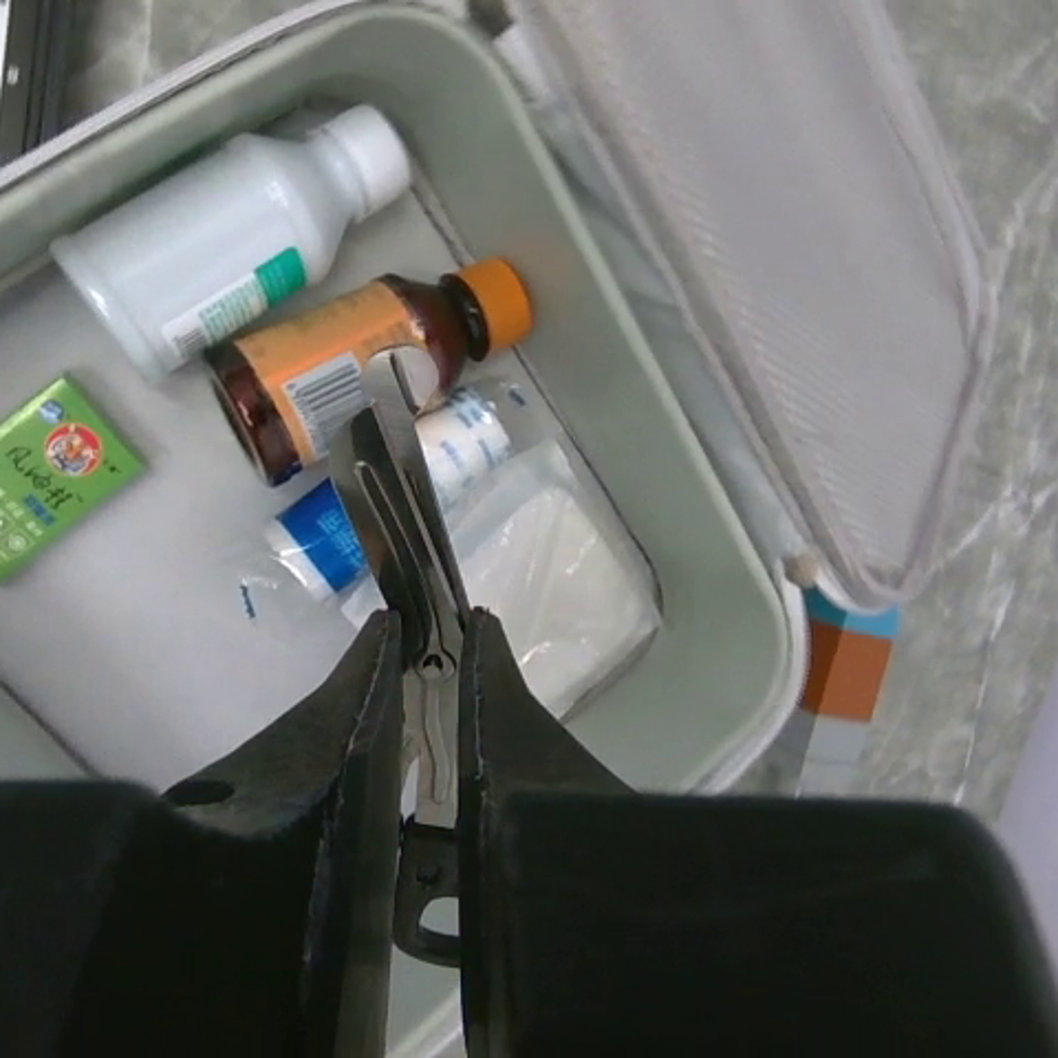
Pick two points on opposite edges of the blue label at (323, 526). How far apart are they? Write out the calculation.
Physical size ≈ 2.9 cm
Endpoints: (303, 499), (358, 574)
Apparent size = √((358 − 303)² + (574 − 499)²) = 93 px
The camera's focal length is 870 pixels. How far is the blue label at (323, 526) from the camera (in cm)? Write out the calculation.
Depth = focal length × physical size ÷ apparent size = 870 × 2.9 ÷ 93 = 27.1 cm
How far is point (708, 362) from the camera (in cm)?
24.2
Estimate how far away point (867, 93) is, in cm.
33.7
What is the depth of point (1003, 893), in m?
0.03
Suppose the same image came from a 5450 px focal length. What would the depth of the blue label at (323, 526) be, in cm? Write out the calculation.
Depth = focal length × physical size ÷ apparent size = 5450 × 2.9 ÷ 93 = 169.9 cm
